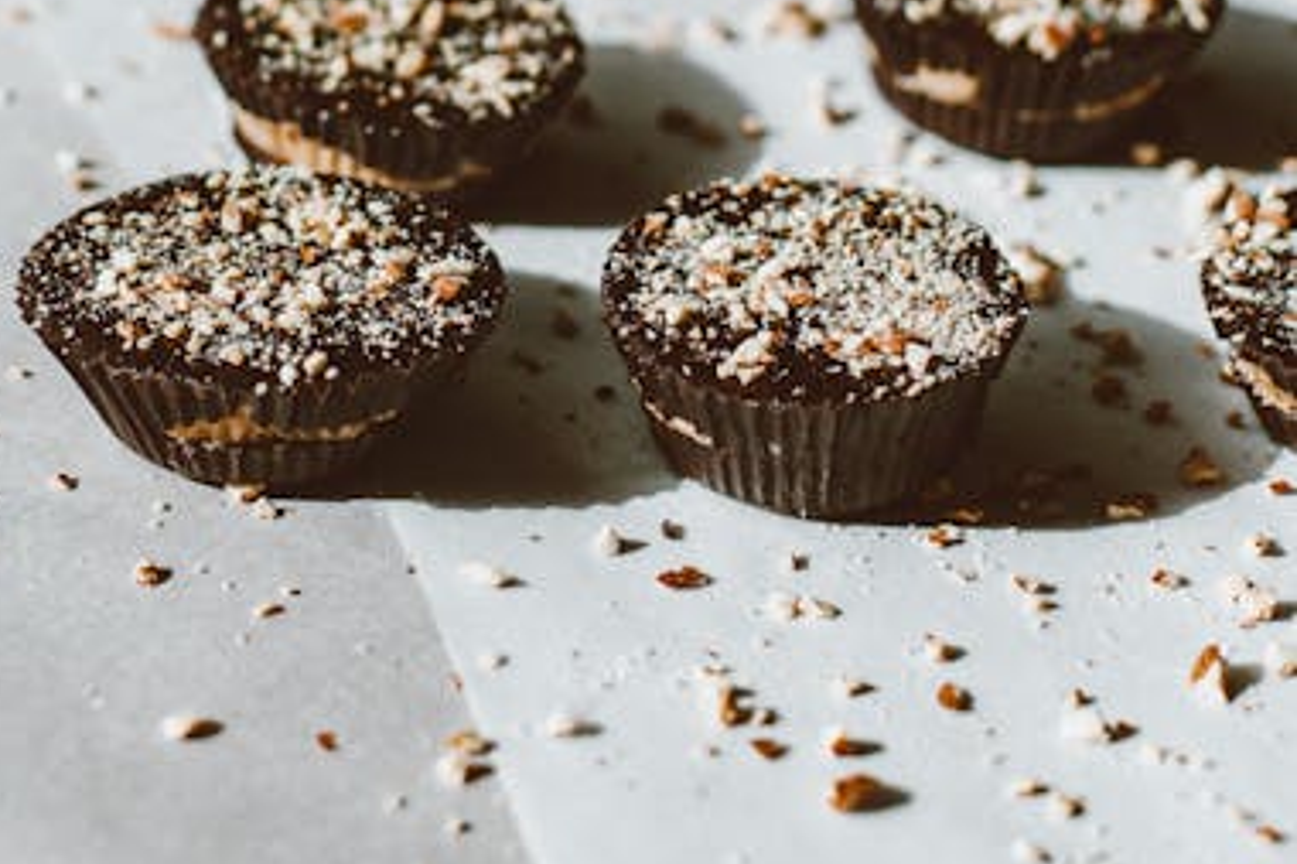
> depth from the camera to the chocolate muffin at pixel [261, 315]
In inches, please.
20.6 in.
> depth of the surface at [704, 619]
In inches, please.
19.9 in.
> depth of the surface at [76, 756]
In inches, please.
18.9 in.
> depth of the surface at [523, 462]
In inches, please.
20.8 in.
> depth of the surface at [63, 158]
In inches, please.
22.9 in.
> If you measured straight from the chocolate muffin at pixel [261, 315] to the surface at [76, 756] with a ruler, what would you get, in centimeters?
6.3 cm.
